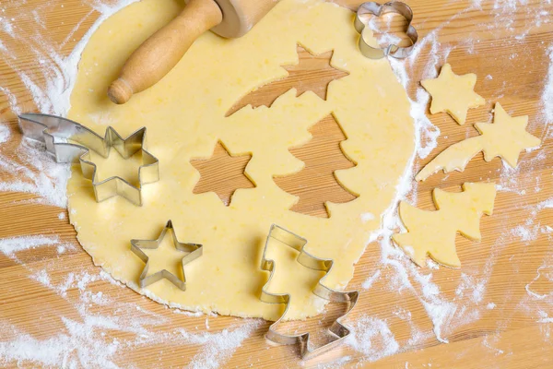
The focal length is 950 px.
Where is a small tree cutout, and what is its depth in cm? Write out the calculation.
Position in the image: (444, 223)
Opposite edges: (404, 250), (495, 189)
Size in the image = √((495 - 404)² + (250 - 189)²) = 110 px
Actual size ≈ 6.8 cm
Distance from the camera = focal length × actual size / size in the image = 950 × 6.8 / 110 = 58.7 cm
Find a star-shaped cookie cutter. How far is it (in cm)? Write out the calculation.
Position in the image: (95, 143)
Opposite edges: (19, 117), (158, 180)
Size in the image = √((158 - 19)² + (180 - 117)²) = 153 px
Actual size ≈ 9.3 cm
Distance from the camera = focal length × actual size / size in the image = 950 × 9.3 / 153 = 57.7 cm
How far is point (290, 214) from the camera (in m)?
0.587
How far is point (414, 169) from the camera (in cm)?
61.3
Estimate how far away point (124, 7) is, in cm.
63.7
